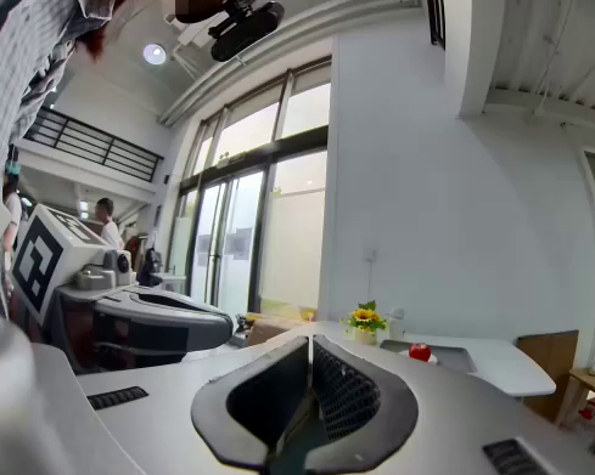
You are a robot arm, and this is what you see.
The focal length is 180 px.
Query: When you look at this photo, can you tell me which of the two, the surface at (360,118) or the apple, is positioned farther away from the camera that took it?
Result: The surface at (360,118) is more distant.
